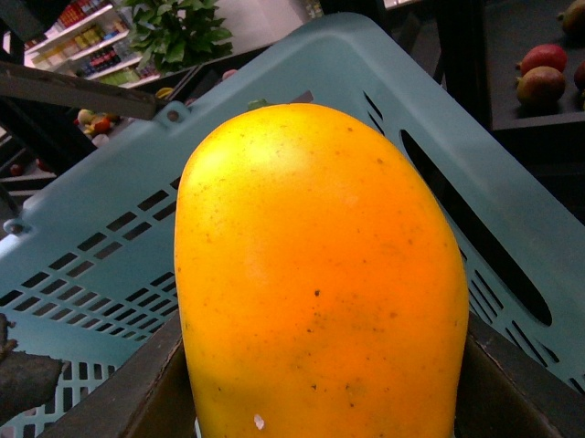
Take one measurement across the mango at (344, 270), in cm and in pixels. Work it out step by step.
True size ≈ 5.7 cm
Edges: (175, 270), (463, 270)
Apparent size = 463 - 175 = 288 px
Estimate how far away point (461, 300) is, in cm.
7.1
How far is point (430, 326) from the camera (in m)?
0.065
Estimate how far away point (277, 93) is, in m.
0.228
